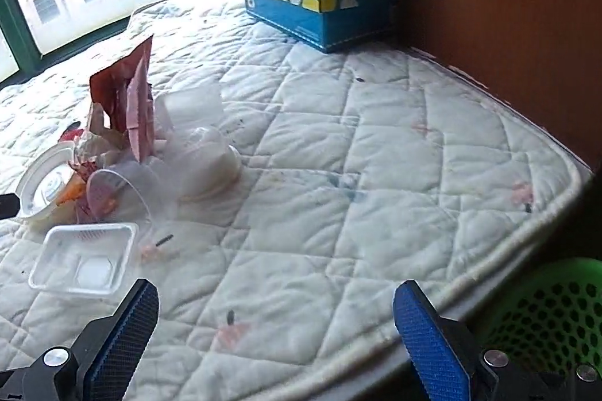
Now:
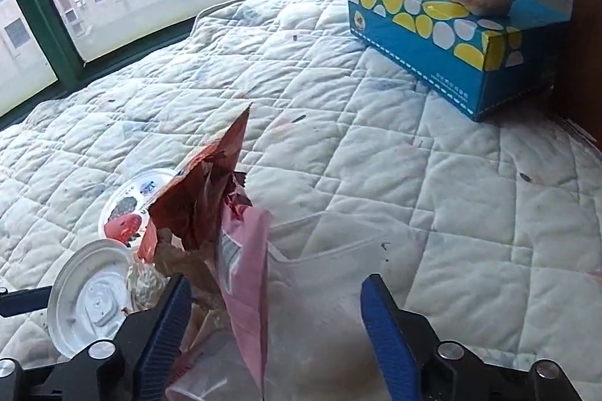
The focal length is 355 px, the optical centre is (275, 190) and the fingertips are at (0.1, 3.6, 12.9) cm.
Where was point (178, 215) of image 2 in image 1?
[107, 95]
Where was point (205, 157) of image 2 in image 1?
[123, 60]
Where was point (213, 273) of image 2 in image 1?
[126, 136]
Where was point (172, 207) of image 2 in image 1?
[102, 89]
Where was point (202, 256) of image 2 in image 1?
[121, 133]
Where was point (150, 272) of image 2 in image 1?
[87, 134]
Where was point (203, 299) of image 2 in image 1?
[119, 149]
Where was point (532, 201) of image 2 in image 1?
[361, 90]
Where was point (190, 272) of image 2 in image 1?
[112, 134]
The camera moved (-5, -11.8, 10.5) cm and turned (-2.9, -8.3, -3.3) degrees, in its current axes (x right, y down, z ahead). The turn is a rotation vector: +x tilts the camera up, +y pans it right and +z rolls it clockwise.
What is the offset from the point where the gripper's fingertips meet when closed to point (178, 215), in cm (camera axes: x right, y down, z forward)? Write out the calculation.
Same point in image 1: (107, 95)
Lens distortion: too large to triangulate
Estimated depth ≈ 18.4 cm
Right of the camera ≈ -5.2 cm
Down from the camera ≈ 1.3 cm
Offset = (right, down, depth) − fingertips = (-5.2, 1.3, 18.4) − (0.1, 3.6, 12.9) = (-5.3, -2.3, 5.5) cm
Is that point where the fingertips would close? no
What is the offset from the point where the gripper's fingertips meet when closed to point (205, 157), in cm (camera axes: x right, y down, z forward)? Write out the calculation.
Same point in image 1: (123, 60)
Lens distortion: too large to triangulate
Estimated depth ≈ 17.9 cm
Right of the camera = (x − centre x) × depth ÷ focal length = (205 − 275) × 17.9 ÷ 355 = -3.5 cm
Down from the camera = (y − centre y) × depth ÷ focal length = (157 − 190) × 17.9 ÷ 355 = -1.7 cm
Offset = (right, down, depth) − fingertips = (-3.5, -1.7, 17.9) − (0.1, 3.6, 12.9) = (-3.6, -5.3, 5.0) cm
Is that point where the fingertips would close? no
